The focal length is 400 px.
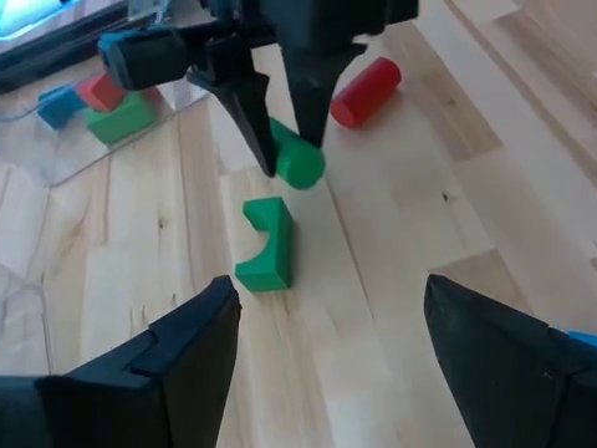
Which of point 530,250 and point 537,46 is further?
point 537,46

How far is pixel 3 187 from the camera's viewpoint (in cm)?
44.1

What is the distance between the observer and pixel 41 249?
0.373 m

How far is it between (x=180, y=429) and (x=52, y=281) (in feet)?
1.128

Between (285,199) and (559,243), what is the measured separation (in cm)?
19.1

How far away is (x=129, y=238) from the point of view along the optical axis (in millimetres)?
350

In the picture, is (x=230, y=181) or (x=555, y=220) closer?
(x=555, y=220)

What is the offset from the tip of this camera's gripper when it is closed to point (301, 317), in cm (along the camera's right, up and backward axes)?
(-0.7, -4.3, -16.1)

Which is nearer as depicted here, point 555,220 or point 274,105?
point 555,220

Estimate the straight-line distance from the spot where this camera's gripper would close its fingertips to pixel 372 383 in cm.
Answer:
15.2

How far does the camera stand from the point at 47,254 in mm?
367

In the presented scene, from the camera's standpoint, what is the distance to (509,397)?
71 millimetres

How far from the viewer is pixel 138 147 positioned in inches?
16.20

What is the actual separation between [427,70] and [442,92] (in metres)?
0.032

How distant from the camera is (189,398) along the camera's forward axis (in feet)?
0.224

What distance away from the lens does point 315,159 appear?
0.856 ft

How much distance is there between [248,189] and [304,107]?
10.2cm

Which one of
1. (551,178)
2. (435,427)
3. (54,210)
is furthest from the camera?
(54,210)

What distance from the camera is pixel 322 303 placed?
0.272 metres

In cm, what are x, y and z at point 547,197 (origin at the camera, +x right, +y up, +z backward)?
(16.6, 1.8, -26.8)

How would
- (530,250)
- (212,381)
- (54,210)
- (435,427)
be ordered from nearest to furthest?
1. (212,381)
2. (435,427)
3. (530,250)
4. (54,210)

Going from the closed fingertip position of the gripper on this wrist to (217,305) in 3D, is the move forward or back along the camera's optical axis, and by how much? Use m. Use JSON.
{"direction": "back", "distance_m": 0.024}

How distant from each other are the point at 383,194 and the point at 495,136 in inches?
3.74

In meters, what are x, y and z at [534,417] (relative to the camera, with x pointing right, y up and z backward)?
(0.038, -0.032, -0.065)

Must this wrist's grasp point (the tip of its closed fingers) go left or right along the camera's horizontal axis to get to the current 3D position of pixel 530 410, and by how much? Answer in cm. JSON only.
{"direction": "right", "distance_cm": 2.9}

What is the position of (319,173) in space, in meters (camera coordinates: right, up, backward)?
(0.013, 0.033, -0.268)

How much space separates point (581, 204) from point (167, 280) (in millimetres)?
297
